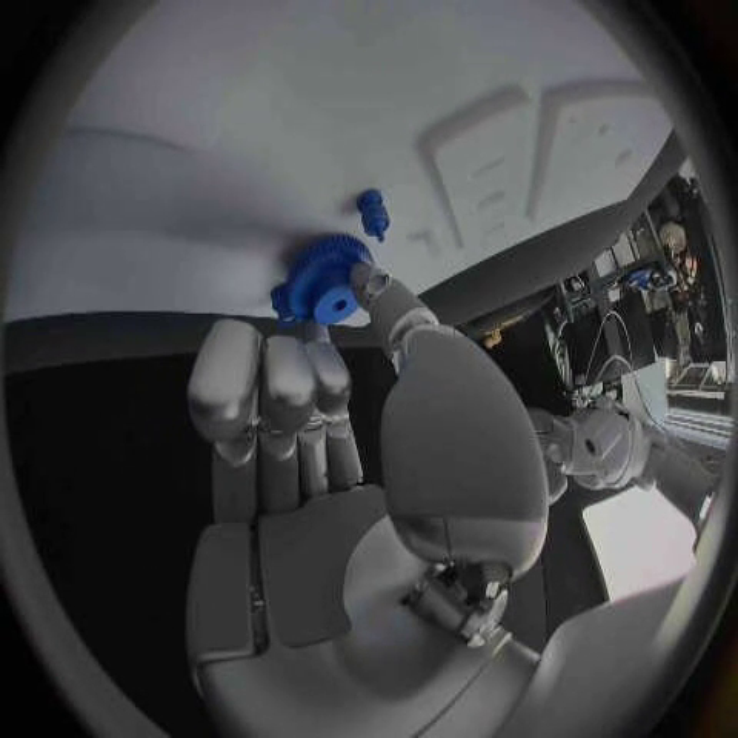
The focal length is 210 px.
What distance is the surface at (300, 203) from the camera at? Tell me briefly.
Looks like 0.083 m.
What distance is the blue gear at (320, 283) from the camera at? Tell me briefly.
Looks like 0.115 m.
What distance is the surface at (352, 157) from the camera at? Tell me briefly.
Looks like 0.068 m.
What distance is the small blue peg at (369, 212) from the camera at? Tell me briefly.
Looks like 0.087 m.
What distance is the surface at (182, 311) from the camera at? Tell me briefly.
Looks like 0.117 m.
